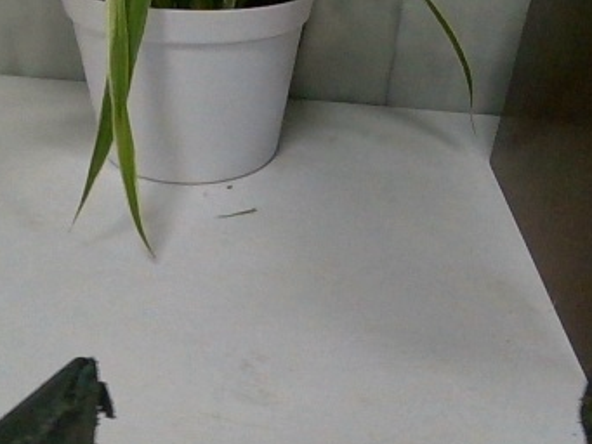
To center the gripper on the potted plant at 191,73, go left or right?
Left!
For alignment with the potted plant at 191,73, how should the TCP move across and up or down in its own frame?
Move 59 millimetres left and 55 millimetres down.
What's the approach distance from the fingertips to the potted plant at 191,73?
That'd be 369 millimetres.
